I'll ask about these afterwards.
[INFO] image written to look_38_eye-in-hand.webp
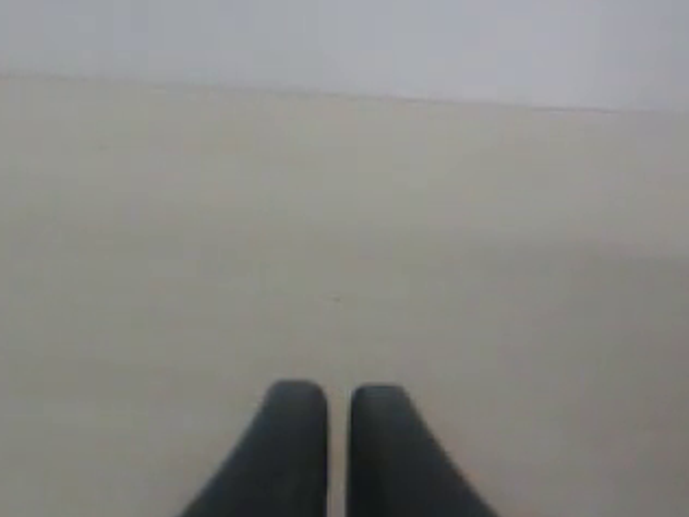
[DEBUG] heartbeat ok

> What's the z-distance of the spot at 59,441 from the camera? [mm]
351
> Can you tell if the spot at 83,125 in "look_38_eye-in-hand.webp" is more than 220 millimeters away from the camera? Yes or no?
yes
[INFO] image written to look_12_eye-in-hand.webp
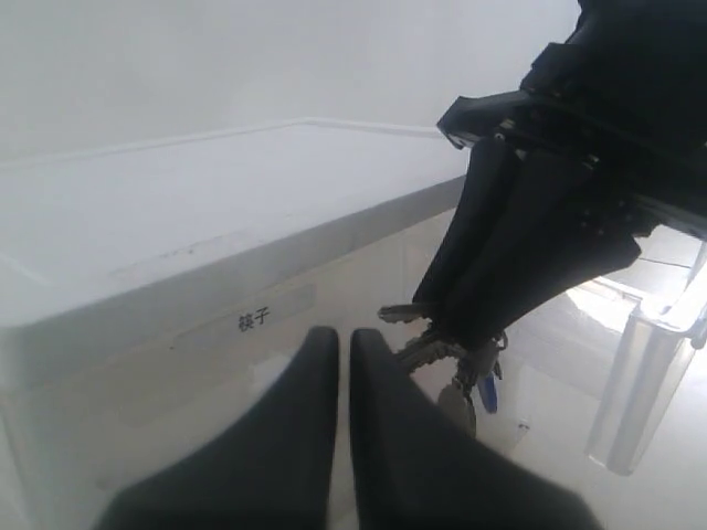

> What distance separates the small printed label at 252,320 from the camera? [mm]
201
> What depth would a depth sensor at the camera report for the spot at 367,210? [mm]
234
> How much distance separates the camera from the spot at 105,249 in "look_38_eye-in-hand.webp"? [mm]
445
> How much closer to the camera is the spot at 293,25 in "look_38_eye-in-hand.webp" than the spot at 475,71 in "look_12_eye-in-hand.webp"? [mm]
387
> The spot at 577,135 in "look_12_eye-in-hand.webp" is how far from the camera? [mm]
167
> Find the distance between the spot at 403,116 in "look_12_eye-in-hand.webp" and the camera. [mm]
842
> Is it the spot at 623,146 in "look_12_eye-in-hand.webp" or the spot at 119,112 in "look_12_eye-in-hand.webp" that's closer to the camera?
spot at 623,146 in "look_12_eye-in-hand.webp"
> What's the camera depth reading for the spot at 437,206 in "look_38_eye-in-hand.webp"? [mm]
482
